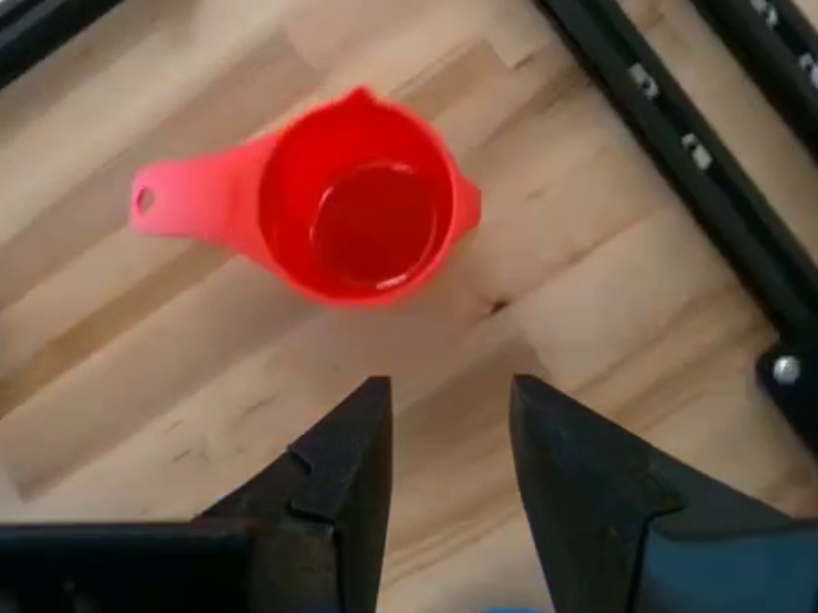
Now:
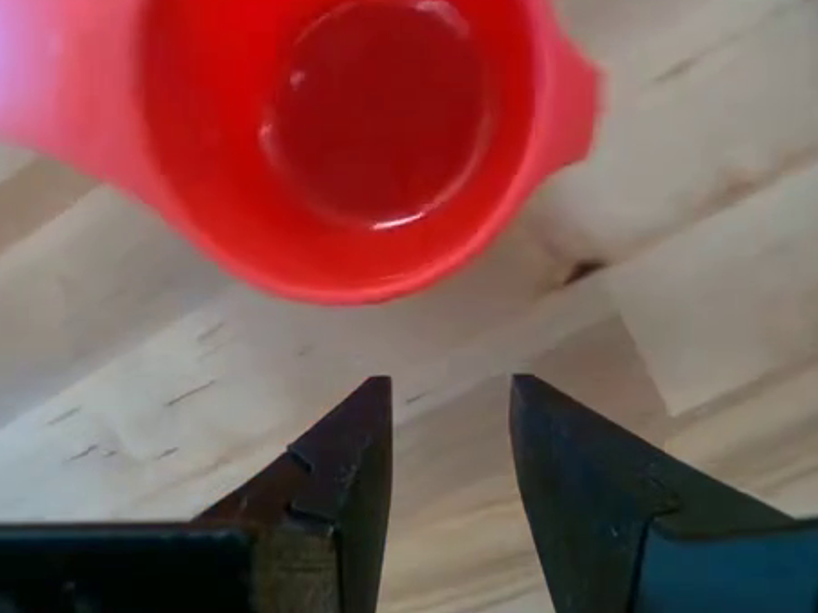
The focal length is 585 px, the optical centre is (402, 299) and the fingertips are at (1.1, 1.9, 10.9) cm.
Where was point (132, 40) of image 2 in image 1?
[261, 175]
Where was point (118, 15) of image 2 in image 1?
[254, 168]
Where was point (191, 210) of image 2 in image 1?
[284, 265]
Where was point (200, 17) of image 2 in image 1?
[290, 171]
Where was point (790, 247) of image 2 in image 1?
[611, 286]
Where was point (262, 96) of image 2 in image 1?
[312, 215]
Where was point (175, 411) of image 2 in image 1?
[246, 420]
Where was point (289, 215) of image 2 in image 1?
[327, 280]
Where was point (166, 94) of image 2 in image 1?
[272, 208]
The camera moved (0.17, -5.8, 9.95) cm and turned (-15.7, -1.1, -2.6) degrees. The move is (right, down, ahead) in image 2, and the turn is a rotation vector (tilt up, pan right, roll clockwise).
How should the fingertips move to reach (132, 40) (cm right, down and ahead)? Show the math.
Same point in image 1: (261, 175)
Lens distortion: small
Corrected for the turn = (261, 175) rotated by (15.7, 1.1, 2.6) degrees = (269, -14)
Disparity in x = 269 − 132 = 137 px
Pixels from centre = 269 − 402 = -133 px
Depth = (focal length × move right − pixels from centre × move ahead) / disparity = (585 × 0.17 − (-133) × 9.95) / 137 = (99.45 − (-1323.35)) / 137 = 1422.8 / 137 = 10.4 cm
Right of the camera = (x − centre x) × depth / focal length = (132 − 402) × 10.4 / 585 = -4.8 cm
Down from the camera = (y − centre y) × depth / focal length = (40 − 299) × 10.4 / 585 = -4.6 cm
Offset = (right, down, depth) − fingertips = (-4.8, -4.6, 10.4) − (1.1, 1.9, 10.9) = (-5.9, -6.5, -0.5) cm
Between the fingers? no
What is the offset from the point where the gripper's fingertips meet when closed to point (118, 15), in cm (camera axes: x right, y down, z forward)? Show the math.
Same point in image 1: (254, 168)
Lens distortion: small
Corrected for the turn = (254, 168) rotated by (15.7, 1.1, 2.6) degrees = (261, -22)
Disparity in x = 261 − 118 = 143 px
Pixels from centre = 261 − 402 = -141 px
Depth = (focal length × move right − pixels from centre × move ahead) / disparity = (585 × 0.17 − (-141) × 9.95) / 143 = (99.45 − (-1402.95)) / 143 = 1502.4 / 143 = 10.5 cm
Right of the camera = (x − centre x) × depth / focal length = (118 − 402) × 10.5 / 585 = -5.1 cm
Down from the camera = (y − centre y) × depth / focal length = (15 − 299) × 10.5 / 585 = -5.1 cm
Offset = (right, down, depth) − fingertips = (-5.1, -5.1, 10.5) − (1.1, 1.9, 10.9) = (-6.2, -7.0, -0.4) cm
Between the fingers? no
